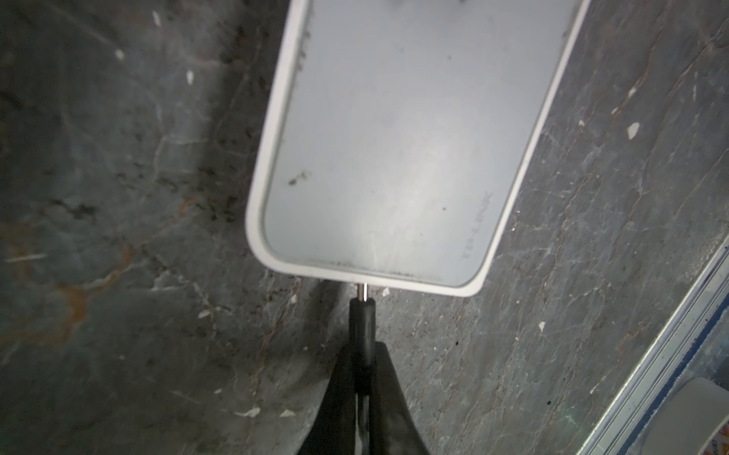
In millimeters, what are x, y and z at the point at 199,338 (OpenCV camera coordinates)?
(-49, 34, 77)

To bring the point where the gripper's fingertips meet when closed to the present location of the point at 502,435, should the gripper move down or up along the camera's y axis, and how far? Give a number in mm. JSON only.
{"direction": "down", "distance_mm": 68}

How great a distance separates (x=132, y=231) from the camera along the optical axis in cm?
6.5

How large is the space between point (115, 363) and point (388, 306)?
83mm

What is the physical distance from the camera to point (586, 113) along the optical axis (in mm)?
107

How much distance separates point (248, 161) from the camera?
0.228ft

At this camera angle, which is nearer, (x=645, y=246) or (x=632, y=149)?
(x=632, y=149)

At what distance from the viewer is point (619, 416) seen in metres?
0.197

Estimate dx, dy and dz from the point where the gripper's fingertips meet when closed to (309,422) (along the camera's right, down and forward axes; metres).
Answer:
(-0.020, 0.024, 0.004)

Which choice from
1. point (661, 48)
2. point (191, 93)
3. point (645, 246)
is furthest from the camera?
point (645, 246)

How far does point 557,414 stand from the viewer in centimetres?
16.3

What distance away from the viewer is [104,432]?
0.075 m

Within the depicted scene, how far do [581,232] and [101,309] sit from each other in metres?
0.186

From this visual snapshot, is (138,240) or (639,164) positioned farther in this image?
(639,164)

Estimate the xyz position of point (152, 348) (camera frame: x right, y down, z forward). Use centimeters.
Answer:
(-6.1, 3.6, 7.3)

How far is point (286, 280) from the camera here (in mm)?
81

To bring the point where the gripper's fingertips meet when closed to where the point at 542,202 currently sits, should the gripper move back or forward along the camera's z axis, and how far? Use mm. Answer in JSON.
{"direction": "forward", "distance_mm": 17}

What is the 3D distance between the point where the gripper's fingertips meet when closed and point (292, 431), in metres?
0.037

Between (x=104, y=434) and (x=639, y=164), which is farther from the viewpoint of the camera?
(x=639, y=164)

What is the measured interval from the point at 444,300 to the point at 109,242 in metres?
0.109

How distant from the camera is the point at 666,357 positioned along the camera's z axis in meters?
0.198

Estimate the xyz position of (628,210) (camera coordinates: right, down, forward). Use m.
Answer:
(0.140, -0.002, 0.135)

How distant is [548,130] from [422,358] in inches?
4.04

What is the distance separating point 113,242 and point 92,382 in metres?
0.039

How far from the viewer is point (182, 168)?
2.55 inches

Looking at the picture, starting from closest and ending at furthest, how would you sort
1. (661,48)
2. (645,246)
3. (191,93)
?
(191,93), (661,48), (645,246)

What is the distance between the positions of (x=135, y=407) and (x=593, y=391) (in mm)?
249
